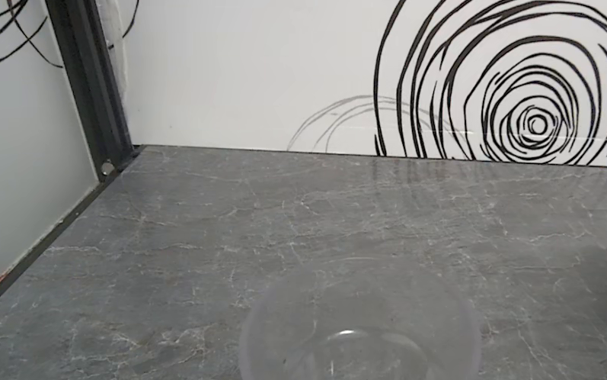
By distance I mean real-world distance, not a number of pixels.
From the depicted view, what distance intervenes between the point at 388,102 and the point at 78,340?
0.333 meters

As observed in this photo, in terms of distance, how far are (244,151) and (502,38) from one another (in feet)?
0.878

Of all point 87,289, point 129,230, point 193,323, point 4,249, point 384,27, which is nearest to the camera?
point 193,323

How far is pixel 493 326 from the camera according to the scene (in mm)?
292

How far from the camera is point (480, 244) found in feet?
1.179

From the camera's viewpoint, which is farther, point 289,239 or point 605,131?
point 605,131

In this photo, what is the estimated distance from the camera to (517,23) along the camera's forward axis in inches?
17.89

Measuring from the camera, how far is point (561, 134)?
484mm

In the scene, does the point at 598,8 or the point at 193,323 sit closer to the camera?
the point at 193,323

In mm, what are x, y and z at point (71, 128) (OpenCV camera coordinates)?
(-215, -54, 526)

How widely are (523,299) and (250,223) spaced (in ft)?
0.686

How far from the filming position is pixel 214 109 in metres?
0.557

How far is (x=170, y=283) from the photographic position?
1.157ft

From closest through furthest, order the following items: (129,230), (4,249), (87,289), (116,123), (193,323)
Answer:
(193,323) → (87,289) → (129,230) → (4,249) → (116,123)

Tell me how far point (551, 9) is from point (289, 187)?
0.932 feet

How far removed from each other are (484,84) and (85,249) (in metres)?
0.371

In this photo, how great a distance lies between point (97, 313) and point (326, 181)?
203 mm

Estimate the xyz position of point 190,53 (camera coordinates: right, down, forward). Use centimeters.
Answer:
(-10.8, -12.7, 53.7)

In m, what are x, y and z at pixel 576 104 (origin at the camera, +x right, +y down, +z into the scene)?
(0.271, -0.079, 0.470)

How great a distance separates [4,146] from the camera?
450mm

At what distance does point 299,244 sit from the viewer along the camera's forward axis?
0.378 m

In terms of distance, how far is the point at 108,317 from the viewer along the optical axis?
332 millimetres

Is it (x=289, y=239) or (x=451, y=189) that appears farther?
(x=451, y=189)
